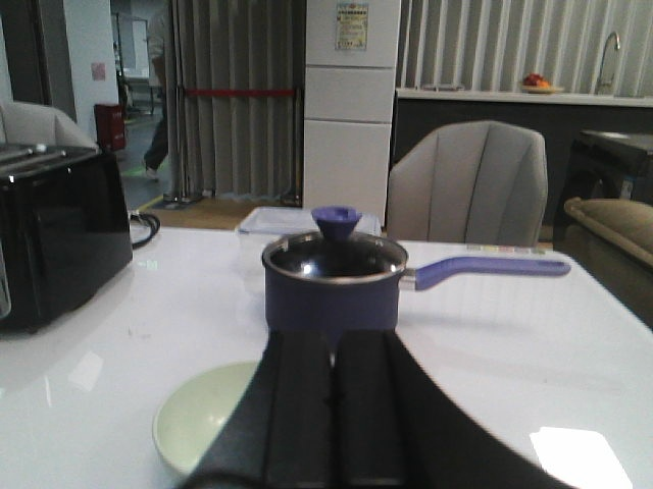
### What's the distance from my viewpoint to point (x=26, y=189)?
Depth: 53.1 centimetres.

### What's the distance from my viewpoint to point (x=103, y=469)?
Depth: 38.7 centimetres.

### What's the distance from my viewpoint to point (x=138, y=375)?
Depth: 50.6 centimetres.

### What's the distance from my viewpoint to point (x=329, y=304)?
Depth: 53.0 centimetres.

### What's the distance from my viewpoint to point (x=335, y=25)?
Depth: 303.9 centimetres.

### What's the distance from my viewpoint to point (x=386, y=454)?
Depth: 7.7 centimetres.

